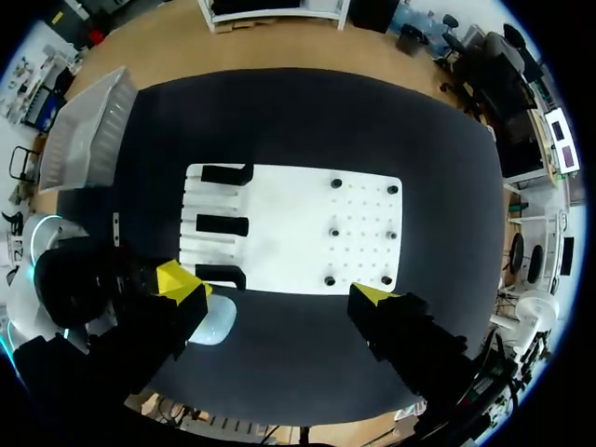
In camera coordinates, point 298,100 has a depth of 10 inches.
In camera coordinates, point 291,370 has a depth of 9 inches.
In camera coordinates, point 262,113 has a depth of 10 inches.
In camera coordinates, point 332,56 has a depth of 41 inches.
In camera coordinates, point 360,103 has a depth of 10 inches.
